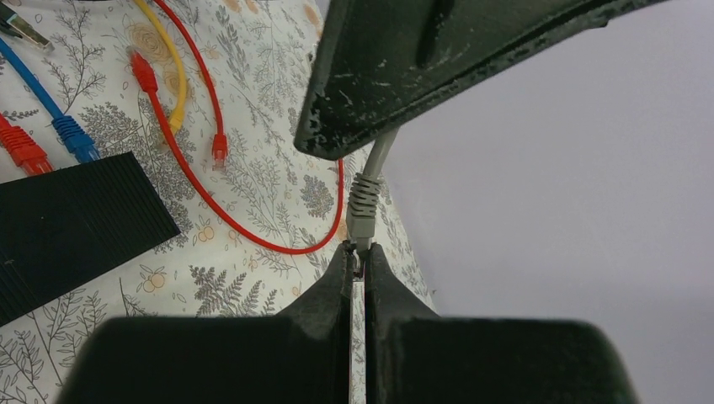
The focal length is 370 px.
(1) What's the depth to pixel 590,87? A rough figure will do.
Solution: 485 millimeters.
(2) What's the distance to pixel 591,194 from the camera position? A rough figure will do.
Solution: 503 millimeters.
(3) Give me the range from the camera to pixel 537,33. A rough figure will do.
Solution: 79 millimeters.
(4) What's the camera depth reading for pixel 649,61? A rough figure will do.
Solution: 450 millimeters.
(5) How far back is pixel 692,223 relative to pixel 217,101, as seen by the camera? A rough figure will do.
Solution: 93 millimeters.
